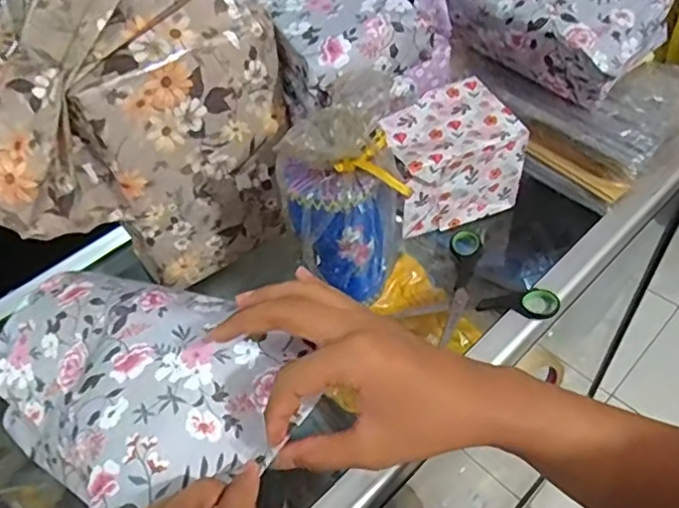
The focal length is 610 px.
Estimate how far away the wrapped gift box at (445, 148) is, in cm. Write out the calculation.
Edges: (444, 85), (473, 221)
Physical size ≈ 13.9 cm
Apparent size = sqrt((473 - 444)^2 + (221 - 85)^2) = 139 px
Depth = focal length * physical size / apparent size = 610 * 13.9 / 139 = 61.0 cm
